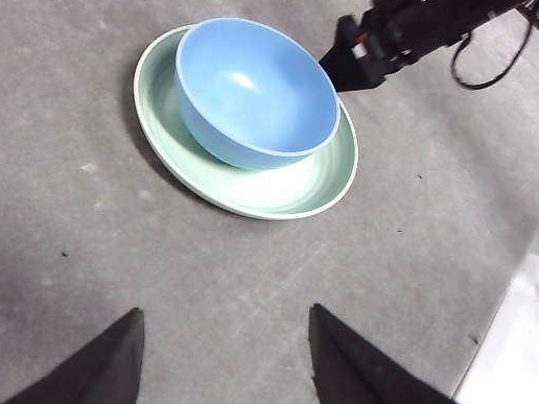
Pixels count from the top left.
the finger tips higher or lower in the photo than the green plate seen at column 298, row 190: Lower
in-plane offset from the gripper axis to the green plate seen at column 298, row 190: 5.8 cm to the right, 5.6 cm down
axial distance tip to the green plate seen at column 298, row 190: 27.3 cm
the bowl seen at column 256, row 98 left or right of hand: Right
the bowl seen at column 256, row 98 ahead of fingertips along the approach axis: 32.5 cm
